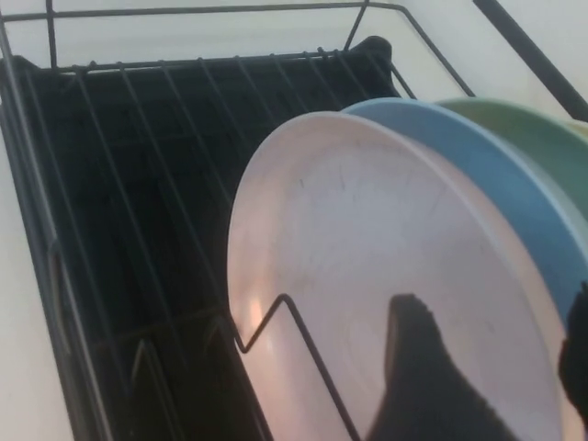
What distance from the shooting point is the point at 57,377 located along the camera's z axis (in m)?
0.29

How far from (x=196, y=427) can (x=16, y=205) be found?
0.584 feet

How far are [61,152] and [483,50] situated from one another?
0.41 meters

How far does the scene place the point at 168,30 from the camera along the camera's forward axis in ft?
1.51

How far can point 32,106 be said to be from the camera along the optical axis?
1.145ft

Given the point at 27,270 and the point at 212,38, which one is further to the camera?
the point at 212,38

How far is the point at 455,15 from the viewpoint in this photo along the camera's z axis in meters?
0.57

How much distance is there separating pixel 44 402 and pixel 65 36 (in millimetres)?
282

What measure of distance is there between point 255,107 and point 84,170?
13.2cm

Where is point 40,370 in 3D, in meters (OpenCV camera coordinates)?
(-0.125, 0.071, 0.286)

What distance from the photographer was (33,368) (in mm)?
286

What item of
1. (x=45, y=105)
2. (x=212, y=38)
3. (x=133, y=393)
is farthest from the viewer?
(x=212, y=38)

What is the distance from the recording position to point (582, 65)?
49.6 centimetres

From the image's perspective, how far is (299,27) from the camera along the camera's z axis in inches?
20.33

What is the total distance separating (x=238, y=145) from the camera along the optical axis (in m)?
0.38

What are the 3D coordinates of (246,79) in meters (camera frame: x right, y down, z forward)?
(-0.029, -0.115, 0.418)

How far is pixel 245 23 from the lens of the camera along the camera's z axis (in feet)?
1.61

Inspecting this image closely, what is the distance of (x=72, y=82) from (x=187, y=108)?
76 millimetres

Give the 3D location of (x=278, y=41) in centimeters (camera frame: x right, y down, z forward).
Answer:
(-0.6, -17.0, 49.6)

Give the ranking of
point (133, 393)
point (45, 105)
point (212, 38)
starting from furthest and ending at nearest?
point (212, 38), point (45, 105), point (133, 393)

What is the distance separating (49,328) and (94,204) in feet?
0.24

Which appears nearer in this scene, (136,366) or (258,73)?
(136,366)
